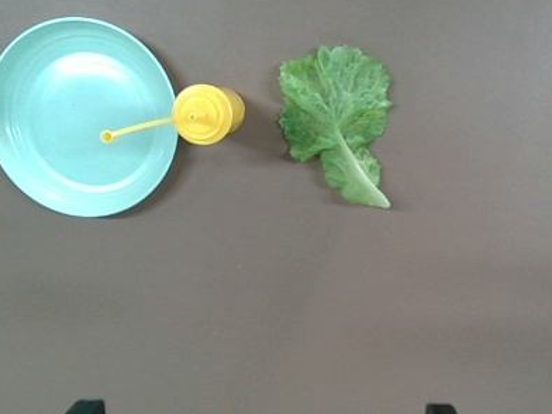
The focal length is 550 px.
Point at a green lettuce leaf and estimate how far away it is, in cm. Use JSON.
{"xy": [335, 88], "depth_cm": 54.6}
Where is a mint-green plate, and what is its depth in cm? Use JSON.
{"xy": [75, 78], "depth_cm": 55.8}
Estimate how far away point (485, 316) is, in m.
0.602
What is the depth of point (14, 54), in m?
0.541
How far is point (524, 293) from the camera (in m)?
0.596
